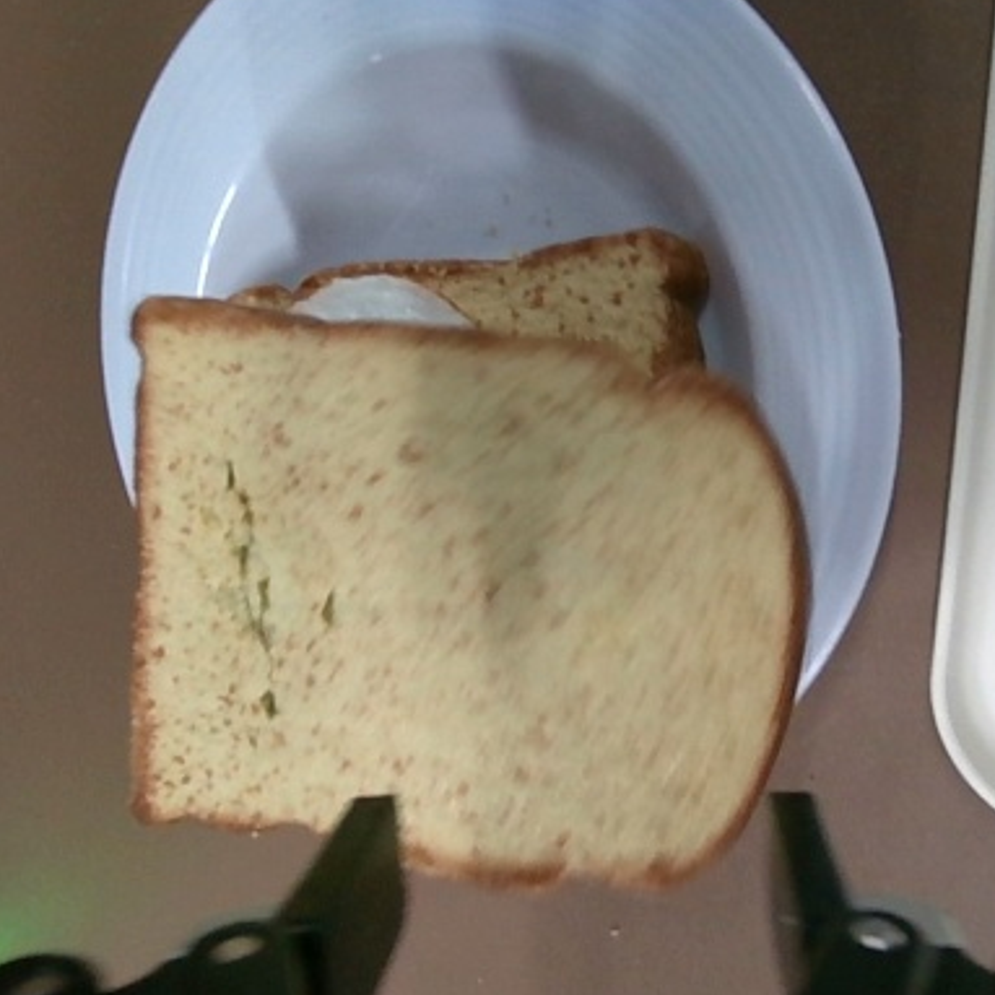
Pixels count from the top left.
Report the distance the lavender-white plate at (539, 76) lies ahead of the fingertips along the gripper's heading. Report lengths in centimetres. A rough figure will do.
Approximately 8 cm.
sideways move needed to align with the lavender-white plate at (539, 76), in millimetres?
Should be 13 mm to the left.
